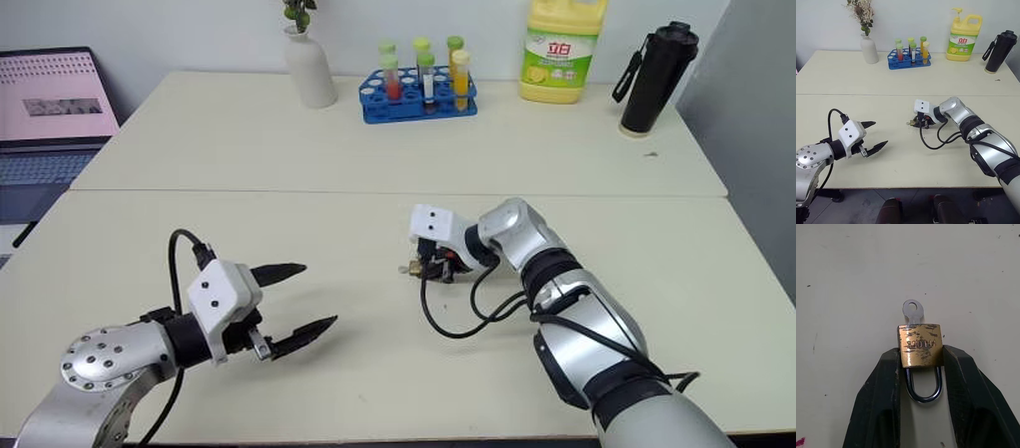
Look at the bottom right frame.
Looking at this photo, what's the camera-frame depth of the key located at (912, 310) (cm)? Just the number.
11.1
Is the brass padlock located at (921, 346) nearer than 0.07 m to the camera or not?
Nope
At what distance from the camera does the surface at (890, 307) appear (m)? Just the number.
0.114
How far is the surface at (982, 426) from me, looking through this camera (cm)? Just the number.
6.4
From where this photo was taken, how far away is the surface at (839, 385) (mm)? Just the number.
97
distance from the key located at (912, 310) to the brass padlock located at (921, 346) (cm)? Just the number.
2.4
